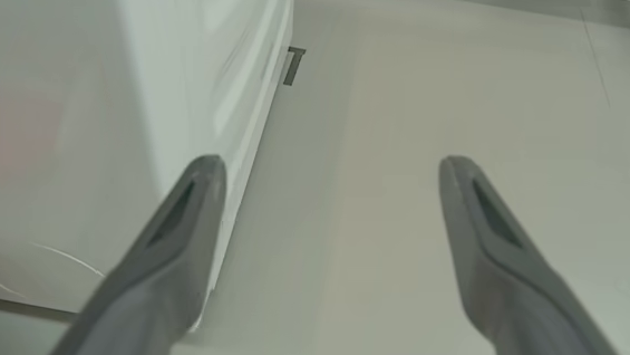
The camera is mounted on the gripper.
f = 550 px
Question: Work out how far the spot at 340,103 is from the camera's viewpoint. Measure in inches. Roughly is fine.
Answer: 27 inches

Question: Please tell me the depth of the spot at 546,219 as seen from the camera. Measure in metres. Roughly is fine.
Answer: 0.59 metres

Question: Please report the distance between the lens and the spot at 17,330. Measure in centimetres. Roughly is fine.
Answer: 46 centimetres

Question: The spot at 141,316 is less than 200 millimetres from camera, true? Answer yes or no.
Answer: yes

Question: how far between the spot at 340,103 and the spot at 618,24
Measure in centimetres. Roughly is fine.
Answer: 51 centimetres

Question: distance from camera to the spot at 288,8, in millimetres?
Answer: 644 millimetres

